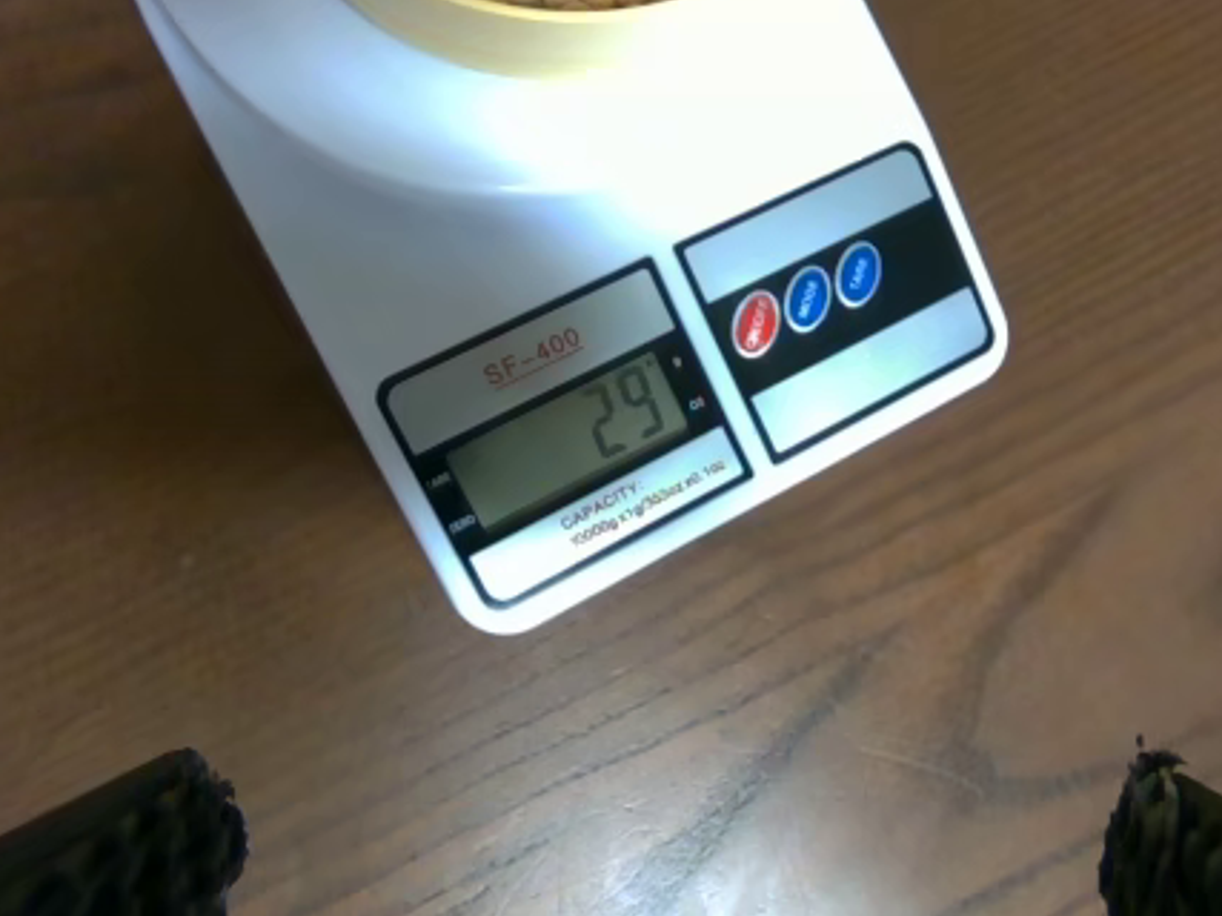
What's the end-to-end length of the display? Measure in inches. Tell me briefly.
About 2.0 in, I think.
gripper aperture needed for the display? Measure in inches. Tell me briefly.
Close to 0.7 in.
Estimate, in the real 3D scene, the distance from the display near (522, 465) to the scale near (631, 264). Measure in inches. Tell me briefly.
Roughly 2.0 in in a straight line.
